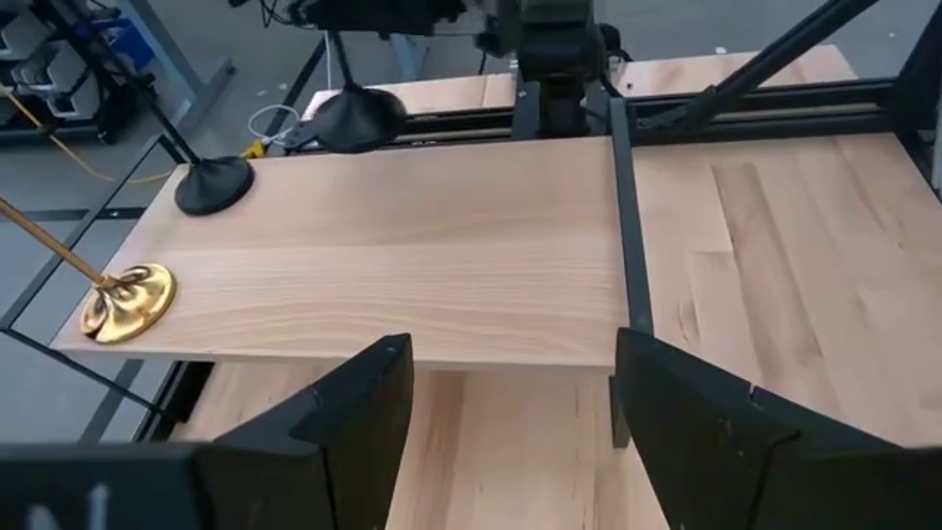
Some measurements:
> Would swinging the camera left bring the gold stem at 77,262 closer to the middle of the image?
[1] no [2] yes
[2]
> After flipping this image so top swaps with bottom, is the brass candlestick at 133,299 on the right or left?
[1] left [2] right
[1]
